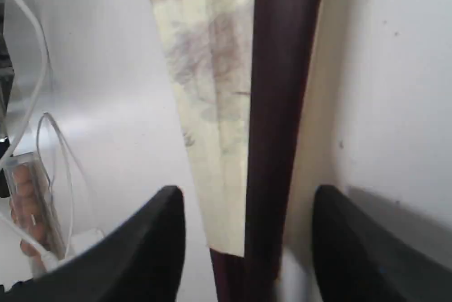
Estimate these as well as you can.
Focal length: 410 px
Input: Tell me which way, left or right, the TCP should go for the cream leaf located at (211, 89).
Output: Left
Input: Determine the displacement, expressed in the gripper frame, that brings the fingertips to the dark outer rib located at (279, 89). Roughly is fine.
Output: Right: 9 mm, up: 38 mm and forward: 4 mm
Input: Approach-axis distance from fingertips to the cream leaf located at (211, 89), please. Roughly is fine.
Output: 26 mm
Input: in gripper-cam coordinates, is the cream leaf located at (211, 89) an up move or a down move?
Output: Up
